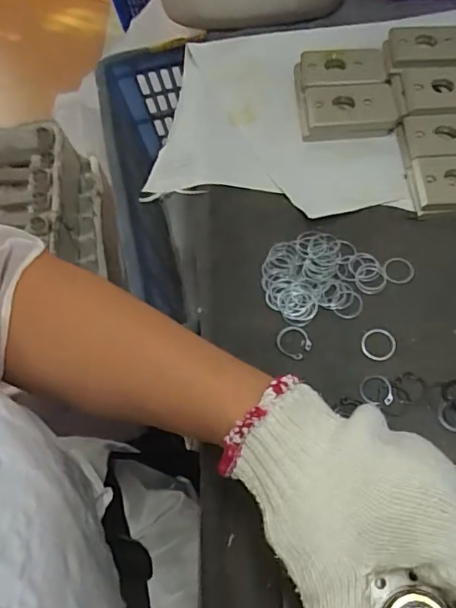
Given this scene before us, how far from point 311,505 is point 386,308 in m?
0.186

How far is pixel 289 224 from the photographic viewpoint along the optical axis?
405mm

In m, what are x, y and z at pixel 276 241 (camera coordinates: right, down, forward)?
(0.043, -0.045, 0.400)

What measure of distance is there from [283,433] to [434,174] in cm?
26.9

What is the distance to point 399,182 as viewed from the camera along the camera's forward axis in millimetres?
415

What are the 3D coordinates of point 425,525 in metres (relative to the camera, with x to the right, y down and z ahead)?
(0.081, 0.091, 0.189)

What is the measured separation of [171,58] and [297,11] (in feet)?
0.929

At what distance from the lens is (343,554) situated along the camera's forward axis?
19.9 centimetres

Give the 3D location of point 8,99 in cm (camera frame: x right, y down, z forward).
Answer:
(-66.1, -63.6, 187.7)

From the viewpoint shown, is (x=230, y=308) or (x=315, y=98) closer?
(x=230, y=308)

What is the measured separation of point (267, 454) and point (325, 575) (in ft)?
0.185

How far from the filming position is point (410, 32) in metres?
0.473

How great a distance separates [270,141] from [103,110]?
0.343 metres

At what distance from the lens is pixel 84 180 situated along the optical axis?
92.9 cm

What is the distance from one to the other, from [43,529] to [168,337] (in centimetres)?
11.2

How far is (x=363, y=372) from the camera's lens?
33.2cm

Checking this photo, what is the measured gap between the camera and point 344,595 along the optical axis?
0.647ft

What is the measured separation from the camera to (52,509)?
21.9cm

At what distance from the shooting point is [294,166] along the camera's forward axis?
17.34 inches
